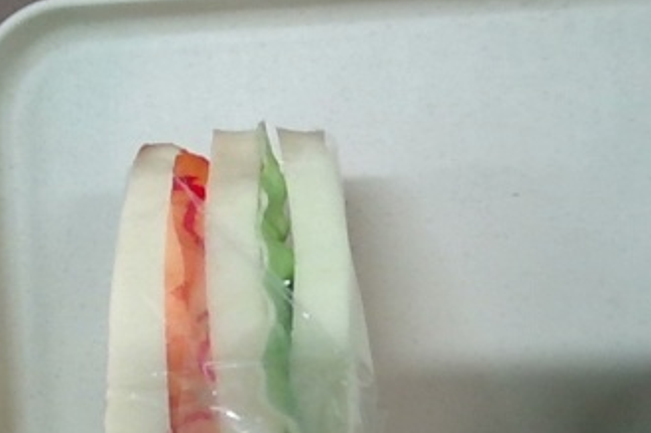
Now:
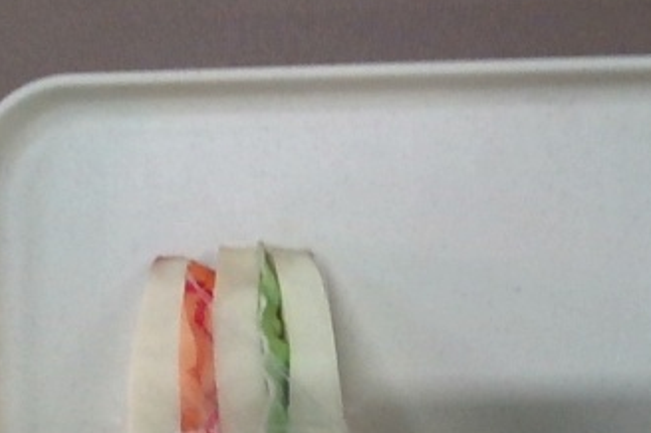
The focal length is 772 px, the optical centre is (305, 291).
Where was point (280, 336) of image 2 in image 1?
[284, 240]
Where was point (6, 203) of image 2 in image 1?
[9, 129]
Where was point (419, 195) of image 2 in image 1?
[416, 104]
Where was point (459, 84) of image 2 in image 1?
out of view
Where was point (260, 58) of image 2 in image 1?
out of view
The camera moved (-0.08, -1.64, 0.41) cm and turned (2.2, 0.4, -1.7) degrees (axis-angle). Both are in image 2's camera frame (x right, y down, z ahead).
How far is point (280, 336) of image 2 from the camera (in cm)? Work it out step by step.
In image 1: (284, 240)
Lens distortion: small
Without the rotation = (284, 240) rotated by (-2.2, -0.4, 1.7) degrees = (280, 269)
Disparity in y = 269 - 336 = -67 px
Pixels from centre = 269 - 291 = -22 px
Depth = (focal length × move down - pixels from centre × move ahead) / disparity = (772 × (-1.64) - (-22) × 0.41) / (-67) = (-1266.08 - (-9.02)) / (-67) = -1257.06 / (-67) = 18.8 cm
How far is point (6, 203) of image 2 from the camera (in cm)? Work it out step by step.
In image 1: (9, 129)
Lens distortion: small
Without the rotation = (9, 129) rotated by (-2.2, -0.4, 1.7) degrees = (10, 151)
Disparity in y = 151 - 203 = -52 px
Pixels from centre = 151 - 291 = -140 px
Depth = (focal length × move down - pixels from centre × move ahead) / disparity = (772 × (-1.64) - (-140) × 0.41) / (-52) = (-1266.08 - (-57.4)) / (-52) = -1208.68 / (-52) = 23.2 cm
